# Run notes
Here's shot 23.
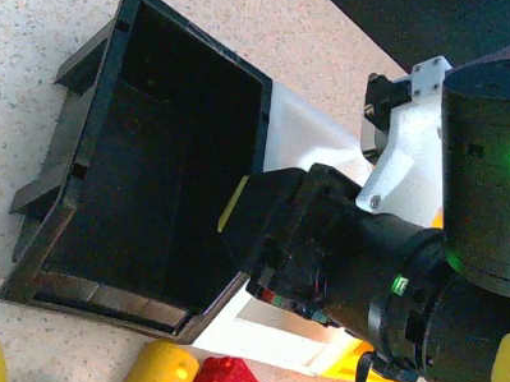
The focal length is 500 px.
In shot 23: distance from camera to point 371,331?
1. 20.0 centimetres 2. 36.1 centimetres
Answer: 1.
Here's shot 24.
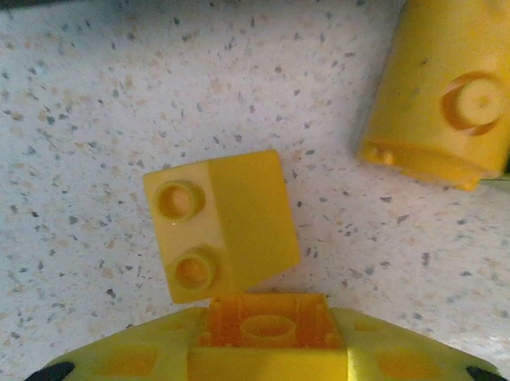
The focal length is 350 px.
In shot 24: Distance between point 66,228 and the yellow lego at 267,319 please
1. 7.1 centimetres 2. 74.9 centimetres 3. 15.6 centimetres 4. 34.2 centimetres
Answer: 1.
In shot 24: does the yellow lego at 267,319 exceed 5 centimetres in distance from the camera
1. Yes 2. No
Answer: 1.
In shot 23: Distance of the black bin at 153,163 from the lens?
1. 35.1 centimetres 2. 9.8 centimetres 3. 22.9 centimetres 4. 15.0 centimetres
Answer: 1.
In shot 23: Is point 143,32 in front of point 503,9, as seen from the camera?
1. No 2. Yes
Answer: 2.
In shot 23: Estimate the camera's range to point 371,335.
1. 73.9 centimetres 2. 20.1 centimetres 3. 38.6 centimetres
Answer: 2.
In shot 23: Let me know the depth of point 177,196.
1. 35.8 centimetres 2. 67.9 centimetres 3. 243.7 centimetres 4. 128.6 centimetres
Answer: 1.
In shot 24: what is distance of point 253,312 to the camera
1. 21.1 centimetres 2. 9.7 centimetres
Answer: 2.
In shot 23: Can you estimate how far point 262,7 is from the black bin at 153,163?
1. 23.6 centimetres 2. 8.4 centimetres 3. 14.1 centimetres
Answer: 1.
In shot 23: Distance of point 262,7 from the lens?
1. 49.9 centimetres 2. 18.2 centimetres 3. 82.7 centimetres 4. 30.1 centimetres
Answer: 1.
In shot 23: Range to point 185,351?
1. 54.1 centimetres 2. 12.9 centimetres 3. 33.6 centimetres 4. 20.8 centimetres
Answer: 3.
